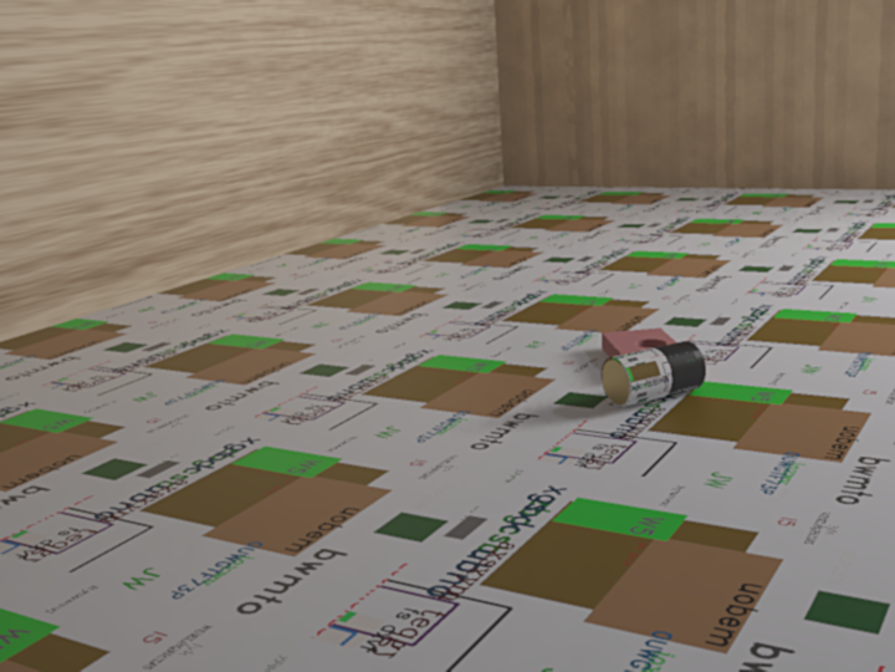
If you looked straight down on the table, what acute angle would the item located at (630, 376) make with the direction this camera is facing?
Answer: 63°.
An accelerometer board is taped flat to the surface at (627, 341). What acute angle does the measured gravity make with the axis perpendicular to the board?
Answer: 0°.
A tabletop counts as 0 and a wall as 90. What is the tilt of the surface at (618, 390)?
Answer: 90°.
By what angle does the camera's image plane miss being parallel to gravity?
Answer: 15°.
